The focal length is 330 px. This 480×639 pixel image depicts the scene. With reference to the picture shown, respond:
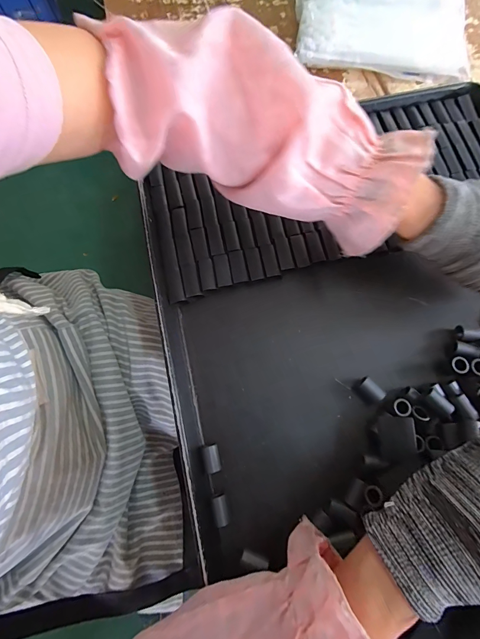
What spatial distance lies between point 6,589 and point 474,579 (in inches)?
16.36

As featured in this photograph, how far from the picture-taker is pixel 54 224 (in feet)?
3.910

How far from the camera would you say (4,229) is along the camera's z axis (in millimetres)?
1140

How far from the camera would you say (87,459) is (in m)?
0.352

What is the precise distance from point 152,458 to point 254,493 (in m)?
0.203

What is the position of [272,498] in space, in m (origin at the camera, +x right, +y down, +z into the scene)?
(0.025, 0.136, 0.266)

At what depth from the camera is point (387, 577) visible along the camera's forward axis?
17.4cm

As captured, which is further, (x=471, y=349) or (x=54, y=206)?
(x=54, y=206)

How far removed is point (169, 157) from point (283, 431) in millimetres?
235

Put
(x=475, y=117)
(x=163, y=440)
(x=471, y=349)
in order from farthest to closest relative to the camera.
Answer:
1. (x=163, y=440)
2. (x=475, y=117)
3. (x=471, y=349)

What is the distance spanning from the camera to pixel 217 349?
0.299 metres

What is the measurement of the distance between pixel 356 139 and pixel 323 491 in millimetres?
257

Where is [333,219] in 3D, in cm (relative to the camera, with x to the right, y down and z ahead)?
(7.2, -7.7, 24.8)

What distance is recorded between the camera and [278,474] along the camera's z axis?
0.891 feet

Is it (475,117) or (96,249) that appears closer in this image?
(475,117)

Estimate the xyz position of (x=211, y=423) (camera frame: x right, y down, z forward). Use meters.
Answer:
(-0.024, 0.086, 0.287)

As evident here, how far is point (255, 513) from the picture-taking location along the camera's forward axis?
0.863 feet

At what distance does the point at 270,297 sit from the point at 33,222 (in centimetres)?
120.4

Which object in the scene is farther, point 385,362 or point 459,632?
point 385,362

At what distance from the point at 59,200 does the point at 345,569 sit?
4.410 ft

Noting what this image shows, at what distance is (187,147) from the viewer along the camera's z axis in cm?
20.7

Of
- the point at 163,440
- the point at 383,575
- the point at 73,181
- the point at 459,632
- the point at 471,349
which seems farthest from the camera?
the point at 73,181

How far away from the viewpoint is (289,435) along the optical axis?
28.0cm
